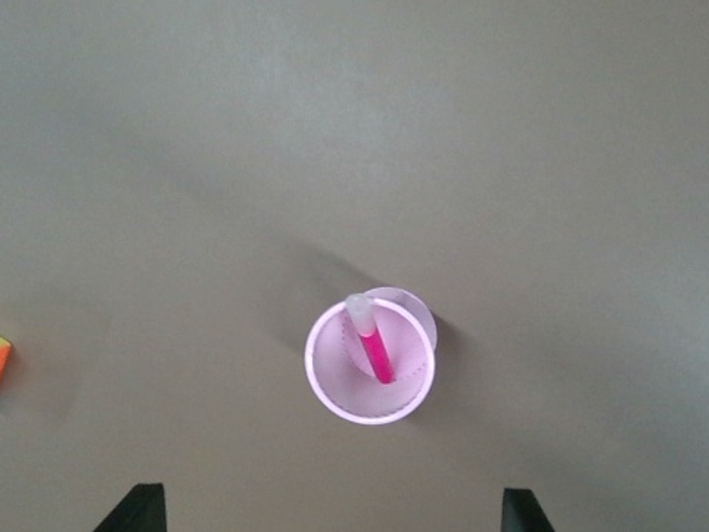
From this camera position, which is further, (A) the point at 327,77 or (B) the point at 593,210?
(A) the point at 327,77

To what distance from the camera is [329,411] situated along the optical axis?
1.642ft

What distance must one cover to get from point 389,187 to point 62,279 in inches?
12.65

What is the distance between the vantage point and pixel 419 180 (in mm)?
469

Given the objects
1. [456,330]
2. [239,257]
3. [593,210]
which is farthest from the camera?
[239,257]

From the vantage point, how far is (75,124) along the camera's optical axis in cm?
52.7

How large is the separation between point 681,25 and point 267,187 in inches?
13.38

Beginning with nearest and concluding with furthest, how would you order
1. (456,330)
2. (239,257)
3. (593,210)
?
(593,210), (456,330), (239,257)

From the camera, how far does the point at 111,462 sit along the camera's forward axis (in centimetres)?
54.9

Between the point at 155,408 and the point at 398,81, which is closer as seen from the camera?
the point at 398,81

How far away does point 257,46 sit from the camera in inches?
19.18

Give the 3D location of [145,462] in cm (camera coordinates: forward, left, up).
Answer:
(54.2, 20.1, -18.9)

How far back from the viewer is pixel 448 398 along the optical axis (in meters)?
0.48

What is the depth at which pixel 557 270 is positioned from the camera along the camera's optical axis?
45.1cm

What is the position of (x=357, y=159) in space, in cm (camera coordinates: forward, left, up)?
(47.8, -0.3, 8.7)

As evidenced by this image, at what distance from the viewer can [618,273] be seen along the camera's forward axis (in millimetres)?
442

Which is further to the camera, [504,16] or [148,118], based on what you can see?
[148,118]

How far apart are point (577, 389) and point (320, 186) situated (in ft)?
0.89

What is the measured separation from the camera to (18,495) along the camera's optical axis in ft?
1.89

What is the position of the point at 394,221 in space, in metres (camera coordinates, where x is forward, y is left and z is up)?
(0.475, -0.033, 0.036)

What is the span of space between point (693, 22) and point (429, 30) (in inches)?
7.55

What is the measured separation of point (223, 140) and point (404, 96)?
15.9cm

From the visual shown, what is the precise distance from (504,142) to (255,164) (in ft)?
0.68
